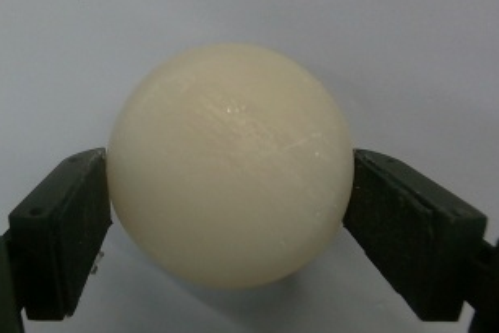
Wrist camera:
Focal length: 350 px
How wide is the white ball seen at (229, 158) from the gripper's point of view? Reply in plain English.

The white ball seen at (229, 158) measures 57 mm across.

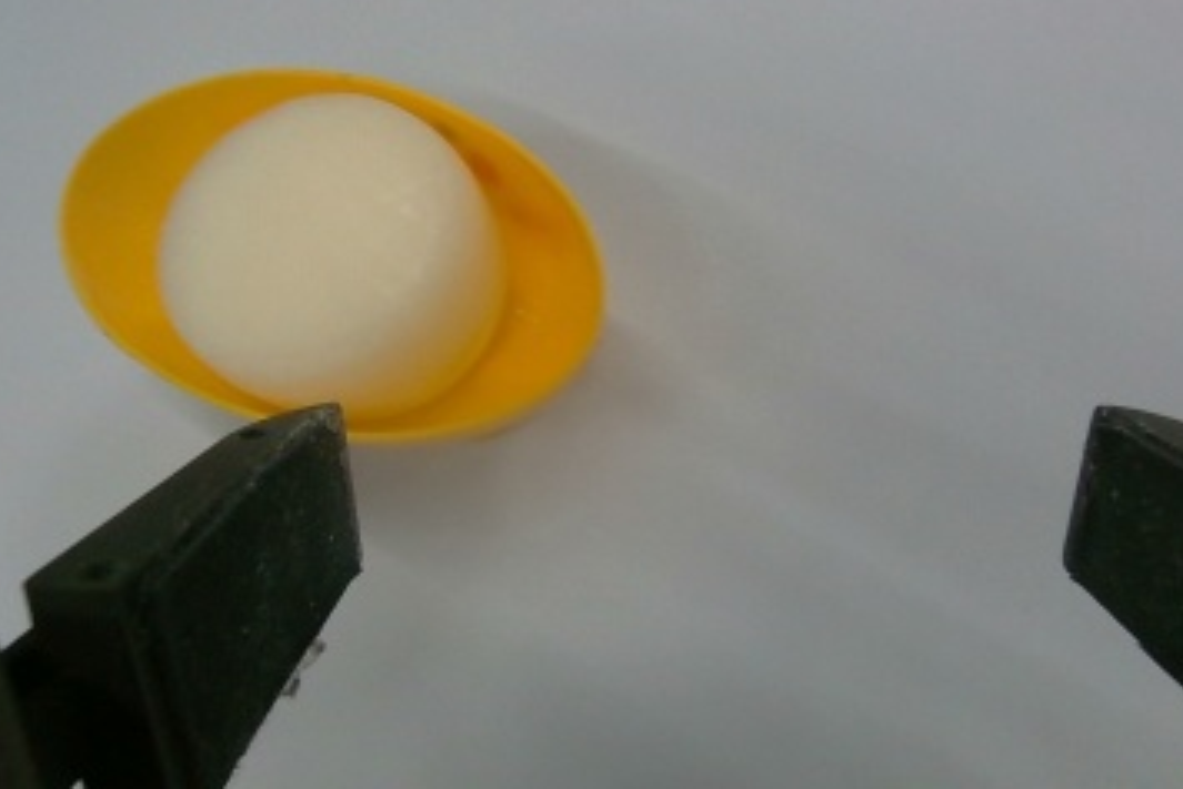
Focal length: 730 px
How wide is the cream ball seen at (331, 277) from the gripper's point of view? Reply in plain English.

The cream ball seen at (331, 277) measures 67 mm across.

